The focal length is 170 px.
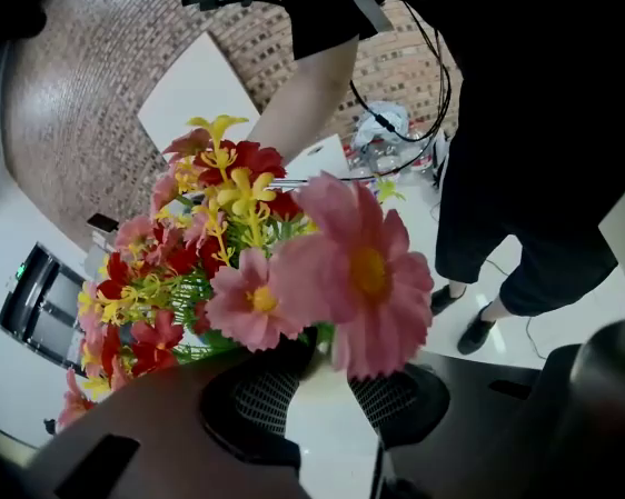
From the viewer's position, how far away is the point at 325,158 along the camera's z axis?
0.53m

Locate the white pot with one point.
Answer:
(334,441)

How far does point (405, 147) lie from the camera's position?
3.475 ft

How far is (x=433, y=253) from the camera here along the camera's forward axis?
0.80m

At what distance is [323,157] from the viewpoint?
1.753 ft

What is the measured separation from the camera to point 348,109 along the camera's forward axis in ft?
3.35

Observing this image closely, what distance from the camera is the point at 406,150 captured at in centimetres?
106.9

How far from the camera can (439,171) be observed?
2.929ft

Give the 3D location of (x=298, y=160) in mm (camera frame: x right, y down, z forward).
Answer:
(-54, -334, 591)

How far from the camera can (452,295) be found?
0.50 m

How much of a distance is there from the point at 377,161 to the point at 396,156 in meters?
0.15

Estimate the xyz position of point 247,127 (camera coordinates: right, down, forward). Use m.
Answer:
(-0.439, -0.822, 0.956)
